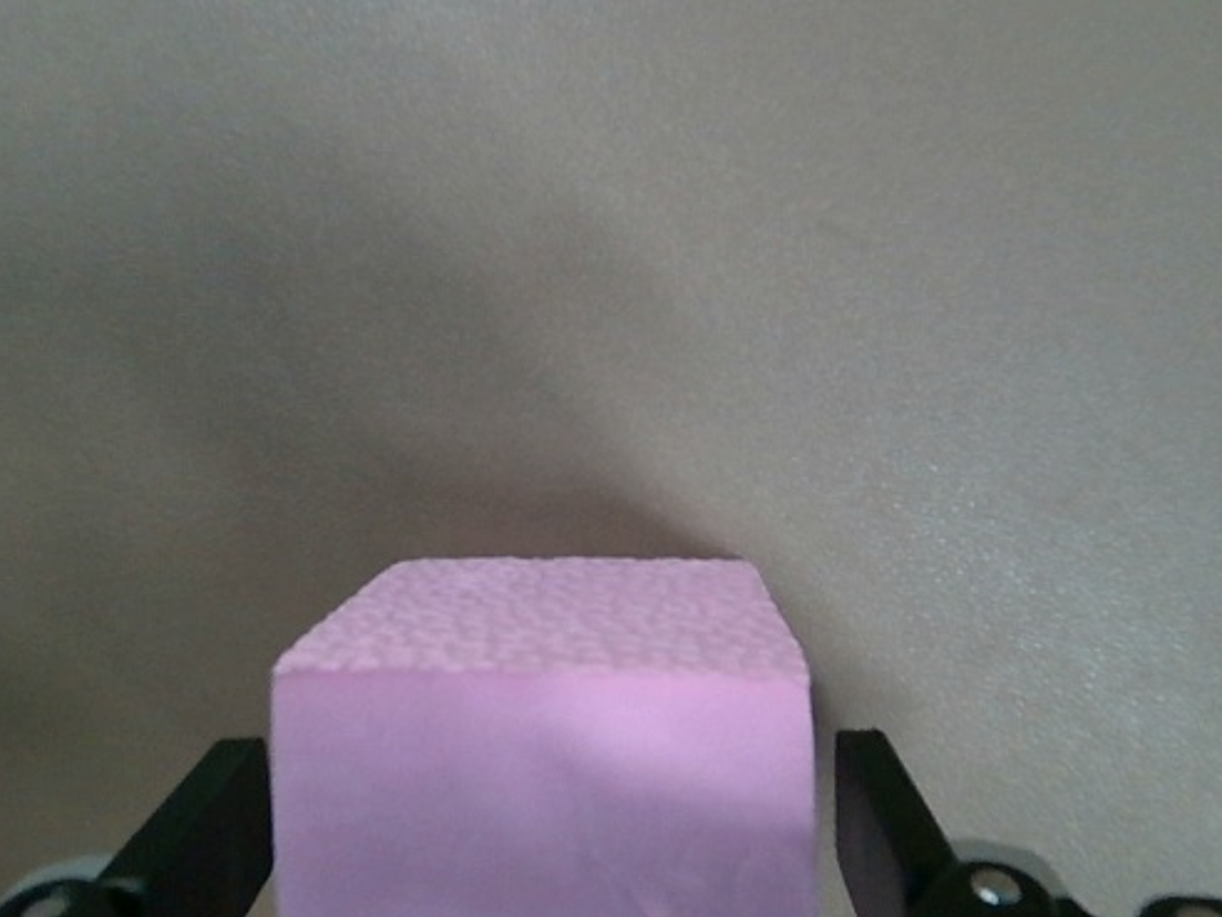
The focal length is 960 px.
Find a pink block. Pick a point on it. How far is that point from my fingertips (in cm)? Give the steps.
Where the fingertips would meet: pixel (556, 749), depth ≈ 16.4 cm
Pink block: pixel (545, 761), depth ≈ 10.6 cm
Forward = object depth - fingertip depth = 10.6 - 16.4 = -5.8 cm
Right of the fingertips ≈ 0.3 cm
Down from the fingertips ≈ -2.0 cm
Total distance = √(forward² + right² + down²) = √((-5.8)² + 0.3² + (-2.0)²) = 6.1 cm
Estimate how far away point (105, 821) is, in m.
0.164
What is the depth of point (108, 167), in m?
0.163
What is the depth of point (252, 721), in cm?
16.3
